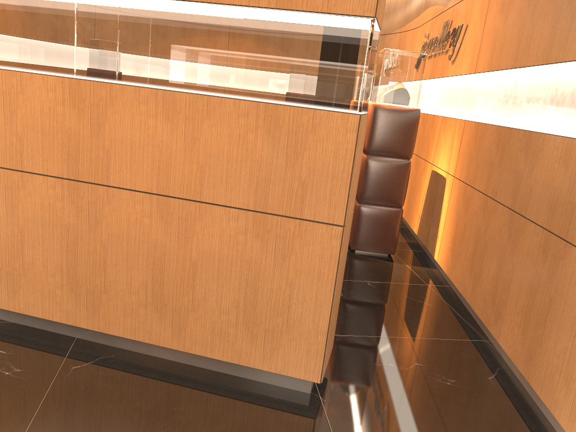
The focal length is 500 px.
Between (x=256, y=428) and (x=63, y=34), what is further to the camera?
(x=63, y=34)

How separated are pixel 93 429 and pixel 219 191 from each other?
119 cm

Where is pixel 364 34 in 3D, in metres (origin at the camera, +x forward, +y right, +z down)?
(2.13, 0.33, -0.78)

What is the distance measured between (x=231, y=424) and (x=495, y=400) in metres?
1.48

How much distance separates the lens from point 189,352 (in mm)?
2658

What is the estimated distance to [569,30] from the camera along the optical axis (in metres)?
2.81

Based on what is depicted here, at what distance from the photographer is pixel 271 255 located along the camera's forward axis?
7.98ft

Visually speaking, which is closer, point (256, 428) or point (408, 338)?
point (256, 428)

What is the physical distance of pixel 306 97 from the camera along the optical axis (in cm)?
224

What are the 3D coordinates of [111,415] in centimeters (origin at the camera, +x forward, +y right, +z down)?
(226, -80, 91)

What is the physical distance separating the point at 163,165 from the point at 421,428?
1.81 metres

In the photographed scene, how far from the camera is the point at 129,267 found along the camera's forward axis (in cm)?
263

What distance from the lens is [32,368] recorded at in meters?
2.54

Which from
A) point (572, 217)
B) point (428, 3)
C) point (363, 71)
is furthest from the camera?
point (428, 3)

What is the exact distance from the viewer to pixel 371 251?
506cm

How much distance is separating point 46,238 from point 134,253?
524 millimetres

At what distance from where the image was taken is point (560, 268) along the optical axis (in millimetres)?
2595

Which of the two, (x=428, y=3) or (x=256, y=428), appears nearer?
(x=256, y=428)

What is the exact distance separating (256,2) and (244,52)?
22 centimetres

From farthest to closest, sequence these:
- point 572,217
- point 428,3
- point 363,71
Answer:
1. point 428,3
2. point 572,217
3. point 363,71

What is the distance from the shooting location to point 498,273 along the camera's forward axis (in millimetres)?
3345

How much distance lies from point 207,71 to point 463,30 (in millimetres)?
3378

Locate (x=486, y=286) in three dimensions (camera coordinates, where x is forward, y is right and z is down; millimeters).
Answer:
(3515, 1401, 497)
